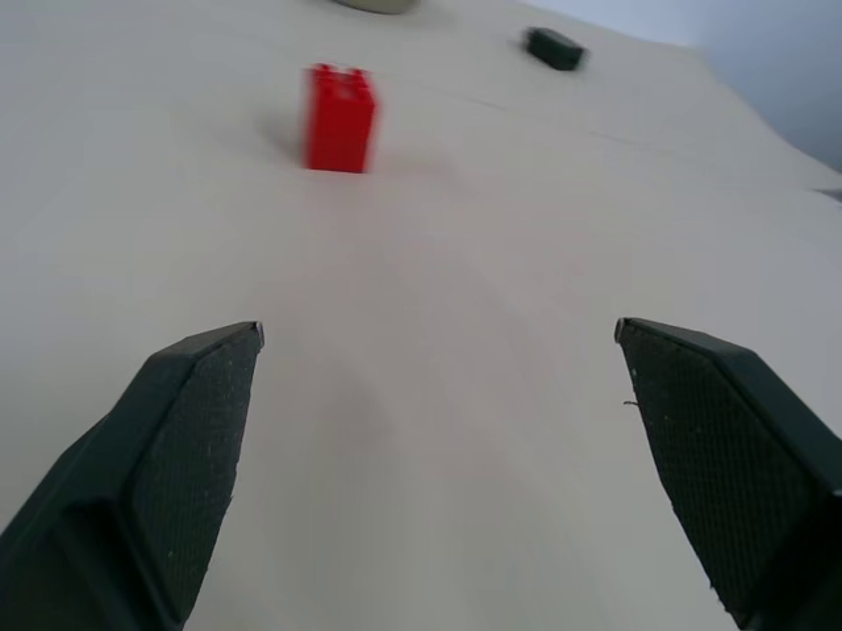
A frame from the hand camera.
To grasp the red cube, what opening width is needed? ~3.1 cm.
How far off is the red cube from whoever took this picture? ~23.5 cm.
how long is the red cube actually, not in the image ~4.7 cm.
